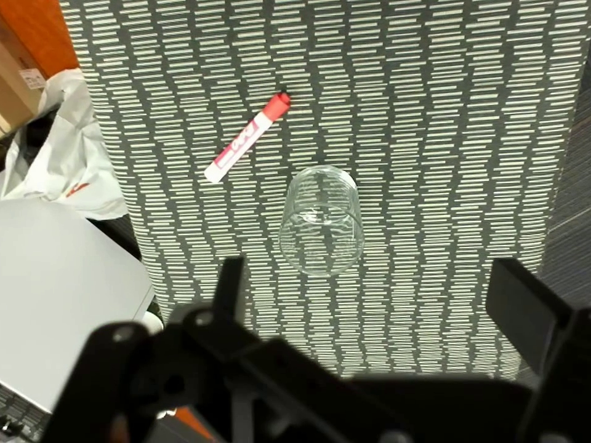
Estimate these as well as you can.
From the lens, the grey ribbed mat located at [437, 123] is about 45.1 centimetres away.
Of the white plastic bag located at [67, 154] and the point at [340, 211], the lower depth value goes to the point at [340, 211].
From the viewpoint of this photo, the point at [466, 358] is 62.2 centimetres away.
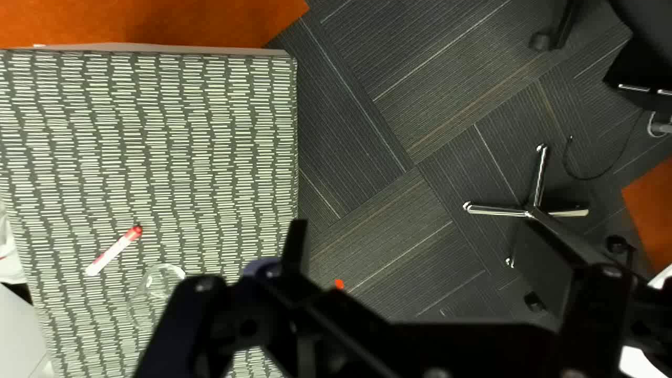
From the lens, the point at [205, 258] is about 72.6 centimetres away.
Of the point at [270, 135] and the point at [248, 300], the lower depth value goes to the point at [248, 300].
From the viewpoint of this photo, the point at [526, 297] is 175.8 centimetres away.
